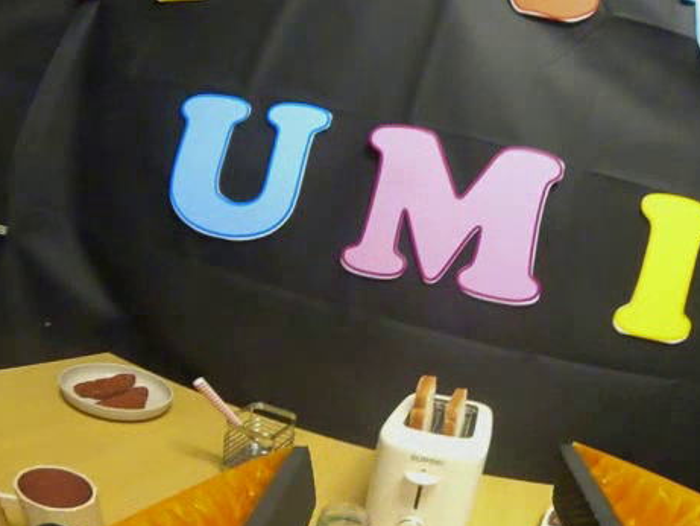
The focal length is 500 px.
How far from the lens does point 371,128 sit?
869 millimetres

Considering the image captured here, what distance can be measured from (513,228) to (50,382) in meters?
0.889

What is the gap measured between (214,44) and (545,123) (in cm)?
72.3

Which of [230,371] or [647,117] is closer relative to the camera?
[647,117]

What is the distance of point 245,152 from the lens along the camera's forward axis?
92.9 cm

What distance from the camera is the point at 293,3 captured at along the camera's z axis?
3.052 feet

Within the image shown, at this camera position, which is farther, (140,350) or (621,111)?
(140,350)

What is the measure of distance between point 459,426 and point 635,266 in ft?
1.532

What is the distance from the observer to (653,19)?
75.1 centimetres

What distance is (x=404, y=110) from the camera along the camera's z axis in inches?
33.73

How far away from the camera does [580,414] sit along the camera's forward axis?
2.501 feet

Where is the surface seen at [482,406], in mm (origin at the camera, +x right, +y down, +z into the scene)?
(173, 226, 635)

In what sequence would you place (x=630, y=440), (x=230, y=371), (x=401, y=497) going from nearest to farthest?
(x=401, y=497)
(x=630, y=440)
(x=230, y=371)

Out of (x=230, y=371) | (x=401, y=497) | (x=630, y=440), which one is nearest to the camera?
(x=401, y=497)

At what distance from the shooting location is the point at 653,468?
2.370ft

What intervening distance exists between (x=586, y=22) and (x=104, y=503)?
1.180 m

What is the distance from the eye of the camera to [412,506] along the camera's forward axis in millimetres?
472

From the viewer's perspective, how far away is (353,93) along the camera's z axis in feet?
2.894

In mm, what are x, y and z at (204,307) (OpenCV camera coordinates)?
(-287, 99, 942)

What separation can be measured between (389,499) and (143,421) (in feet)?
1.445

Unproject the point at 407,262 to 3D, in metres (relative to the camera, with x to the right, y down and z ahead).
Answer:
(0.097, -0.001, 0.844)

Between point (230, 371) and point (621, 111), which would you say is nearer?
point (621, 111)

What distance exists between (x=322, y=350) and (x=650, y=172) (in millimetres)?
692
